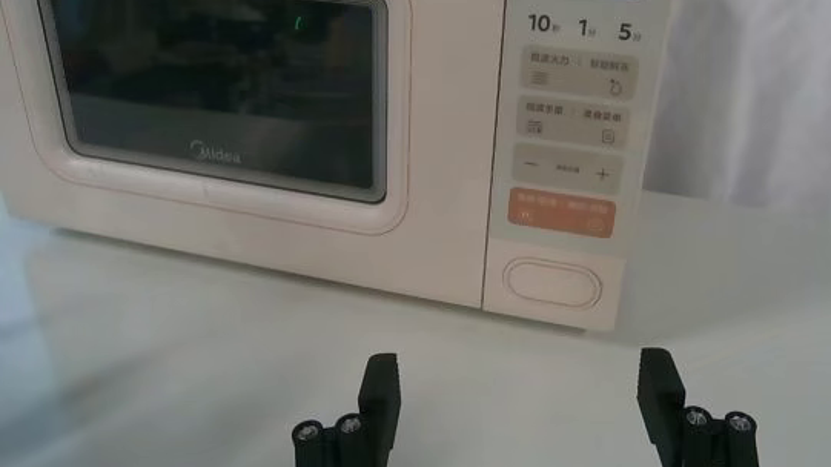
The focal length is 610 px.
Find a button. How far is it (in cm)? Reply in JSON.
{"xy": [538, 280], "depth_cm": 35.6}
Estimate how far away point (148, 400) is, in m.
0.30
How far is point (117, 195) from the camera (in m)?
0.40
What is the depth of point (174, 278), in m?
0.40
